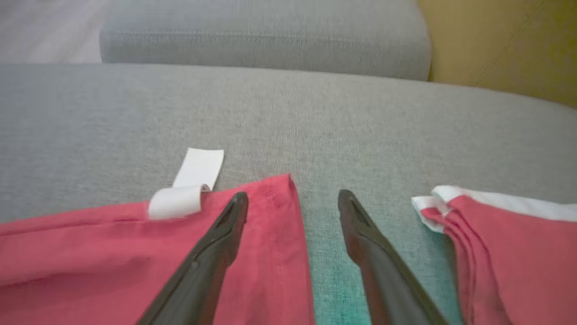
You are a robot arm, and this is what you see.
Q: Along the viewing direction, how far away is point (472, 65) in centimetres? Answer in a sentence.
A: The distance from the camera to point (472, 65) is 32.5 centimeters.
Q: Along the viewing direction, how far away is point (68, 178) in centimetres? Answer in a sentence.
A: The distance from the camera to point (68, 178) is 14.1 centimeters.
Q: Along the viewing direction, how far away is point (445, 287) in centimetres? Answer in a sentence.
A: The distance from the camera to point (445, 287) is 11.7 centimeters.
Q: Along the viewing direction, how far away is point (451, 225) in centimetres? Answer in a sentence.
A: The distance from the camera to point (451, 225) is 11.0 centimeters.
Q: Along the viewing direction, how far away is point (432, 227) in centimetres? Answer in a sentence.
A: The distance from the camera to point (432, 227) is 12.5 centimeters.
